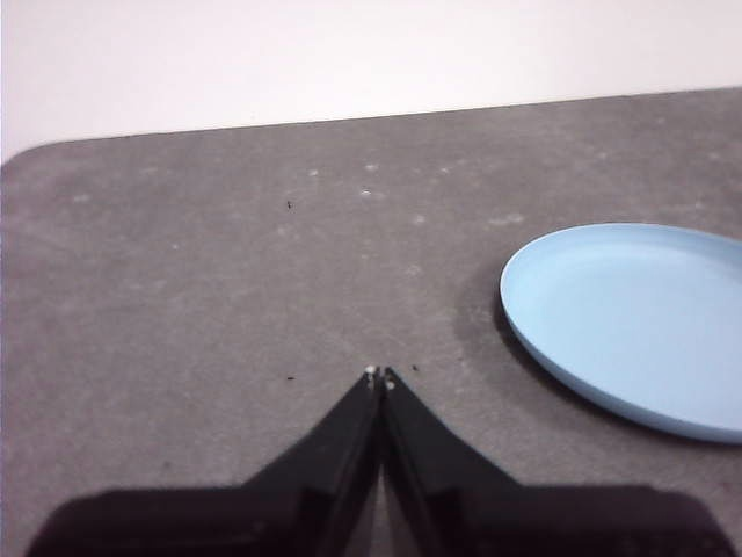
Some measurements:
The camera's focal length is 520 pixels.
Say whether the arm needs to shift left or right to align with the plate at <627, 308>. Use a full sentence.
In this image, the plate at <627, 308> sits on the gripper's right.

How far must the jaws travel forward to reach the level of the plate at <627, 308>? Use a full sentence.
Counting only the direction the gripper points, the plate at <627, 308> is ahead of the jaw tips by 20.4 centimeters.

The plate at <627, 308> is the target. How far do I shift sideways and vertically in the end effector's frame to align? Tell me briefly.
Move 16.3 centimeters right and 6.8 centimeters down.

